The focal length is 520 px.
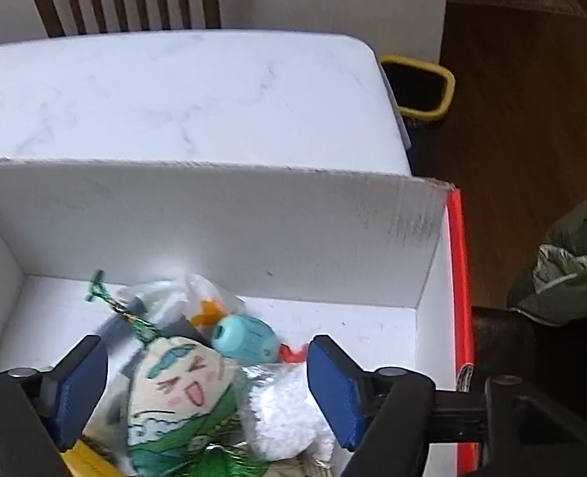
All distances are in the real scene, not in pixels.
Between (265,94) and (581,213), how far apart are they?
17.68 inches

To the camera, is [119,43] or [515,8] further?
[515,8]

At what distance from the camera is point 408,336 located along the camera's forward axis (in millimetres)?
312

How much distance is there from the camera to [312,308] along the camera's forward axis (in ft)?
1.071

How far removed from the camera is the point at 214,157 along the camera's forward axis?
419 mm

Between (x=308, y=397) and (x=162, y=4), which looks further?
(x=162, y=4)

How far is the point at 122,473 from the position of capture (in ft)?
0.777

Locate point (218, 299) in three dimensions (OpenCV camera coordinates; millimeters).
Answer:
(-41, 34, 286)

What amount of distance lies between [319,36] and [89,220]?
13.90 inches

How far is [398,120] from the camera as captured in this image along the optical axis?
17.72 inches

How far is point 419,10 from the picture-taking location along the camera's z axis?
121.6cm

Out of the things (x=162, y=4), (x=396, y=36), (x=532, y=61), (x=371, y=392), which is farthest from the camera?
(x=532, y=61)

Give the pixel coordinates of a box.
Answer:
(205,202)

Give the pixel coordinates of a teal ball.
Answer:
[245, 339]

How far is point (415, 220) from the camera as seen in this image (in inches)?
10.40

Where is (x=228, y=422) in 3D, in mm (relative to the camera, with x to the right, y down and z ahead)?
(-30, 91, 246)

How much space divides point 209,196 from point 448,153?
1.360m

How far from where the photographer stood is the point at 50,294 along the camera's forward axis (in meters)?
0.333

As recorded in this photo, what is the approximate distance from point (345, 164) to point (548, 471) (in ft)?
1.182

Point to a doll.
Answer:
(178,401)
